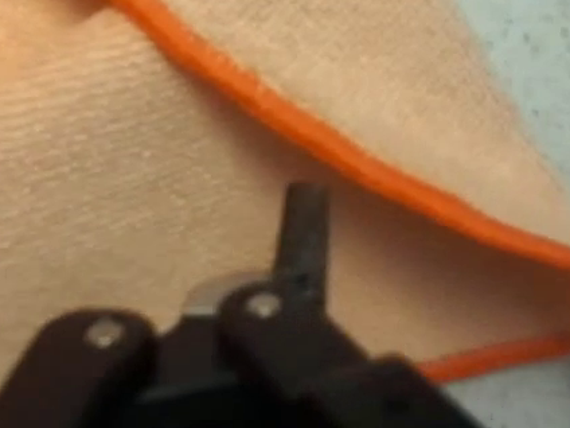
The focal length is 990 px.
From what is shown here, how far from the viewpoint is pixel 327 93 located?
182mm

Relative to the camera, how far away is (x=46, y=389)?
108mm

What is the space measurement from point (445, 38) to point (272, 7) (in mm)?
36

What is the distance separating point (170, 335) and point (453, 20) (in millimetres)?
102

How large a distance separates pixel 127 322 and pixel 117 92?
0.208 ft

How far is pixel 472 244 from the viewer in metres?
0.194

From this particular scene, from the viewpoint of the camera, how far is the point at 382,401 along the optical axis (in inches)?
3.82

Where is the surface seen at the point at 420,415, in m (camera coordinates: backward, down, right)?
(-0.095, 0.019, 0.013)

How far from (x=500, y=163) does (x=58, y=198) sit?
0.084 m

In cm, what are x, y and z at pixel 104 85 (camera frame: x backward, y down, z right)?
(-17.1, -2.2, -3.1)

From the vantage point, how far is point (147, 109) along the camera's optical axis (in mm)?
174

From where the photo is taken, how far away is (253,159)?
183 millimetres

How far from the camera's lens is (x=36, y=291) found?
0.177m

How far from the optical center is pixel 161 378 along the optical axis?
4.66 inches

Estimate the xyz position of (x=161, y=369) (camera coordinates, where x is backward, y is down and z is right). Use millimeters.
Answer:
(-120, 18, -14)

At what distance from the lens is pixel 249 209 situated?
0.611 ft

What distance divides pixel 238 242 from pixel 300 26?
0.042 metres

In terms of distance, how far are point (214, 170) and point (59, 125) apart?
0.029 meters
